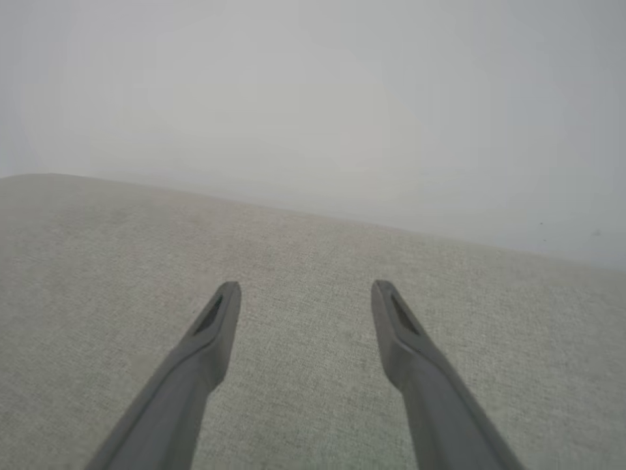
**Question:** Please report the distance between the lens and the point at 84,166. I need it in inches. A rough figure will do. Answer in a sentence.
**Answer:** The point at 84,166 appears at a camera distance of 26 in.

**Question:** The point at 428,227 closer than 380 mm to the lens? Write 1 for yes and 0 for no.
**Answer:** 0

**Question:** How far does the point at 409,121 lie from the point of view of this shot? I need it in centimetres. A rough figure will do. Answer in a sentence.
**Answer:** The point at 409,121 appears at a camera distance of 41 cm.

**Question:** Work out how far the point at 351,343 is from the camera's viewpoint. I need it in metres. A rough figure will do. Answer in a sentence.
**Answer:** The depth of the point at 351,343 is 0.21 m.

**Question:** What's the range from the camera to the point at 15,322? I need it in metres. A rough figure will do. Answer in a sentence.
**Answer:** The point at 15,322 has a depth from the camera of 0.21 m.

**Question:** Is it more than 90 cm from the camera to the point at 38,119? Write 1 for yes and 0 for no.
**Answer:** 0

